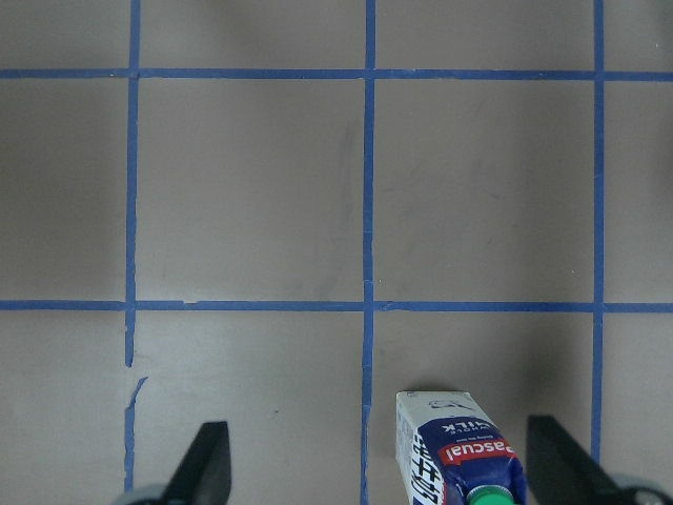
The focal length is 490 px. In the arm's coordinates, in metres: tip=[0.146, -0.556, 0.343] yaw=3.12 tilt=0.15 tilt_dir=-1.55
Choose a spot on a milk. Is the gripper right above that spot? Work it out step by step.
Milk: pixel (461, 447)
Spot straight below the gripper: (354, 326)
Offset right in the image ≈ 0.072 m
Offset up in the image ≈ -0.071 m
Image right, in the arm's axes = (cos(yaw), sin(yaw)) = (cos(3.12), sin(3.12)) = (-1.000, 0.022)
Image up, in the arm's axes = (-sin(yaw), cos(yaw)) = (-0.022, -1.000)
Move = offset right × image right + offset up × image up = 0.072 × (-1.000, 0.022) + (-0.071) × (-0.022, -1.000) = (-0.070, 0.073) m
Goal = tip + move = (0.146, -0.556) + (-0.070, 0.073) = (0.076, -0.483) m
Length of the move = √((-0.070)² + 0.073²) = 0.101 m
Lined up (within 0.02 m)? 0.101 ≥ 0.02, so no
